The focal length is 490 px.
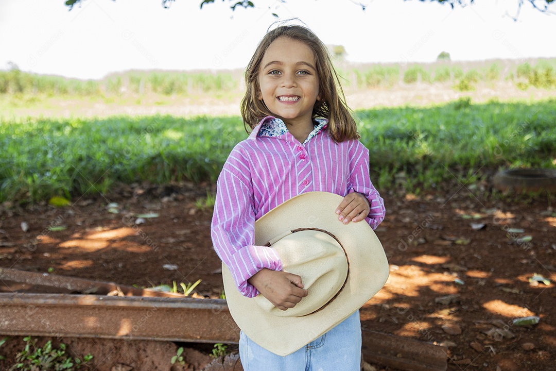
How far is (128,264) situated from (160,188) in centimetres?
197

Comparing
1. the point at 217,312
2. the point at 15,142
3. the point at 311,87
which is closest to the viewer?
the point at 311,87

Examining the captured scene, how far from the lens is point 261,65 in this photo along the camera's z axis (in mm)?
1733

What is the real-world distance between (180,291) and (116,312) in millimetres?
681

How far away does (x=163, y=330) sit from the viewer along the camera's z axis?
7.34ft

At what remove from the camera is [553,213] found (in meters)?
4.49

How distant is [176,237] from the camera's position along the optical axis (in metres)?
3.95

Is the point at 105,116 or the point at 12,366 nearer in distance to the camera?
the point at 12,366

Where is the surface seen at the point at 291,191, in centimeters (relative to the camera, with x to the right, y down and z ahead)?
(5, 2, 166)

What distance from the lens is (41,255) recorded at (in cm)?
351

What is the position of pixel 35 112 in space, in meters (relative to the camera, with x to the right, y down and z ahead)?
(-6.00, -1.80, 12.02)

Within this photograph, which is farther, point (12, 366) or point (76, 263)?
point (76, 263)

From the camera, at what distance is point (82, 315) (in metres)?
2.28

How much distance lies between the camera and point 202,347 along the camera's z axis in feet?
7.72

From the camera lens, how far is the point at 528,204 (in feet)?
15.4

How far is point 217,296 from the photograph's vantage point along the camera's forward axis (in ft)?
9.39

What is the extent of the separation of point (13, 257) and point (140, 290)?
1439mm

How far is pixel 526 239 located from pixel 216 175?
324 centimetres

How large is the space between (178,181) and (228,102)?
9.96m

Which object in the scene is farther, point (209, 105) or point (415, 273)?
point (209, 105)

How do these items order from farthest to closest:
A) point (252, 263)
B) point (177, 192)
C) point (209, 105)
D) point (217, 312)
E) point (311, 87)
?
point (209, 105), point (177, 192), point (217, 312), point (311, 87), point (252, 263)

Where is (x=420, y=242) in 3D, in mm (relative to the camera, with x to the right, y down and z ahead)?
(1138, 459, 3881)

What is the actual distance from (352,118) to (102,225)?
9.93 feet
